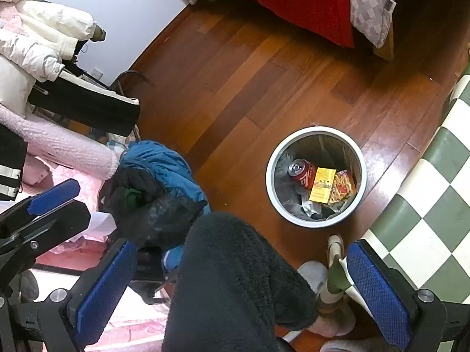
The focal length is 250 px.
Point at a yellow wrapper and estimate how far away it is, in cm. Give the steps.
Pixel: (324, 177)
Opposite edges: (318, 202), (327, 168)
Span in pixels = sqrt((327 - 318)^2 + (202 - 168)^2) = 35 px
True span: about 9.7 cm
Distance = focal length * true span / span in pixels = 250 * 9.7 / 35 = 69.3 cm
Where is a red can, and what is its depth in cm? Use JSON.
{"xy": [301, 170], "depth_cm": 68.6}
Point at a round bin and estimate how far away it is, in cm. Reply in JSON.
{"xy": [324, 146], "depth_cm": 67.4}
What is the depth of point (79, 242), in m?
0.65
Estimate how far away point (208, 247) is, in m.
0.45
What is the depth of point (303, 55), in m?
1.07
